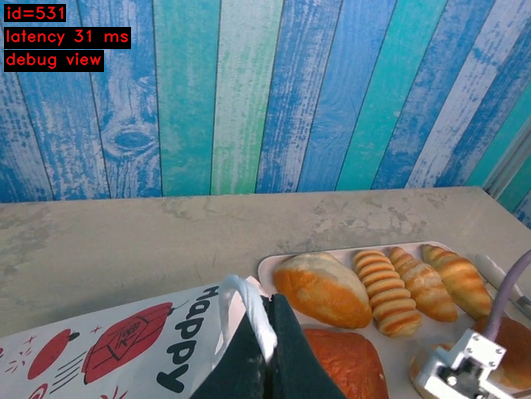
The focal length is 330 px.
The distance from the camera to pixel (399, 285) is 0.488 m.
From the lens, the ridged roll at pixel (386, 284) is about 0.483 m away.
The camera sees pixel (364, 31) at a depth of 0.542 m.
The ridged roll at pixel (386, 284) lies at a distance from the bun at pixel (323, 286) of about 0.109 m.
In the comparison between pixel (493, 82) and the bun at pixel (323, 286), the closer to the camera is the bun at pixel (323, 286).
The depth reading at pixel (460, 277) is 0.514 m.
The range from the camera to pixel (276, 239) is 0.581 m.
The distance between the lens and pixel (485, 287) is 0.517 m.
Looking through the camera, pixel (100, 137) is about 0.545 m away.
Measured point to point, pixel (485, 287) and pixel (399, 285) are 0.156 m apart.
